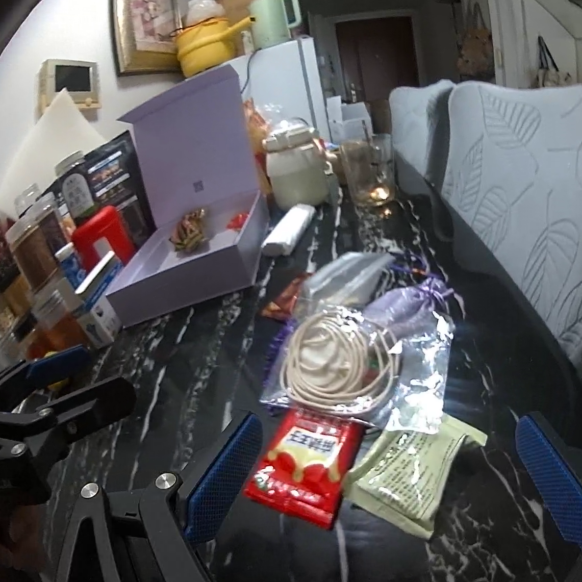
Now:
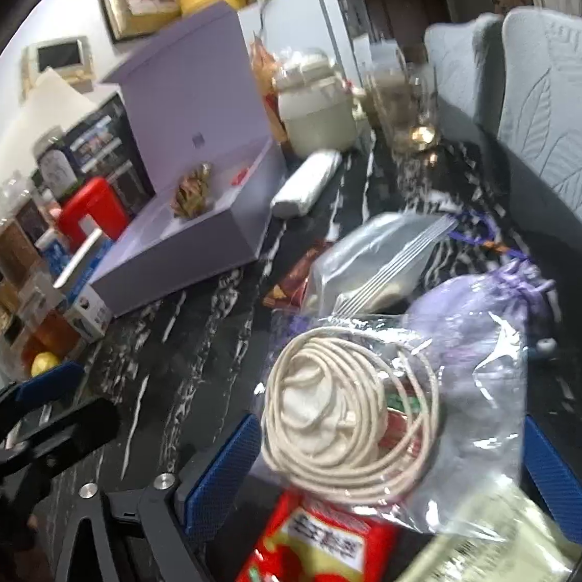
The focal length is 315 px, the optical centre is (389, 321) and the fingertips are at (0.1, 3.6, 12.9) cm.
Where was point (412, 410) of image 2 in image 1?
[383, 362]
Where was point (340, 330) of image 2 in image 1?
[340, 313]
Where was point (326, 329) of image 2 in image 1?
[330, 312]
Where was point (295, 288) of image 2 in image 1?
[286, 303]
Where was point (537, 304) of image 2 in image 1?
[442, 303]
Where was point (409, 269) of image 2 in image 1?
[364, 286]
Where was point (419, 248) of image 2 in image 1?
[370, 272]
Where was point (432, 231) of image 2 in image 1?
[380, 261]
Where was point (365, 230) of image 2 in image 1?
[336, 262]
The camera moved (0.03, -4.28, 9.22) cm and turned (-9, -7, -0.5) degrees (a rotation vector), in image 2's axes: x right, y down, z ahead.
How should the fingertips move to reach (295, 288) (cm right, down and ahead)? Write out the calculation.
Same point in image 1: (286, 303)
Lens distortion: small
With the camera's turn undone = (286, 303) rotated by (9, 7, 0.5) degrees = (326, 253)
Parallax in y = 253 − 288 = -35 px
Pixels from centre = 253 − 321 = -68 px
Depth = (focal length × move down − pixels from centre × move ahead) / parallax = (315 × (-4.28) − (-68) × 9.22) / (-35) = (-1348.2 − (-626.96)) / (-35) = -721.24 / (-35) = 20.6 cm
Right of the camera ≈ -6.5 cm
Down from the camera ≈ -2.2 cm
Offset = (right, down, depth) − fingertips = (-6.5, -2.2, 20.6) − (0.1, 3.6, 12.9) = (-6.6, -5.8, 7.7) cm
Between the fingers? no
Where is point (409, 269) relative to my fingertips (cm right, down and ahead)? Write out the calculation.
Same point in image 1: (364, 286)
Lens distortion: small
With the camera's turn undone = (364, 286) rotated by (9, 7, 0.5) degrees = (403, 235)
Parallax in y = 235 − 269 = -34 px
Pixels from centre = 235 − 321 = -86 px
Depth = (focal length × move down − pixels from centre × move ahead) / parallax = (315 × (-4.28) − (-86) × 9.22) / (-34) = (-1348.2 − (-792.92)) / (-34) = -555.28 / (-34) = 16.3 cm
Right of the camera = (x − centre x) × depth / focal length = (409 − 389) × 16.3 / 315 = 1.0 cm
Down from the camera = (y − centre y) × depth / focal length = (269 − 321) × 16.3 / 315 = -2.7 cm
Offset = (right, down, depth) − fingertips = (1.0, -2.7, 16.3) − (0.1, 3.6, 12.9) = (0.9, -6.3, 3.4) cm
Between the fingers? no
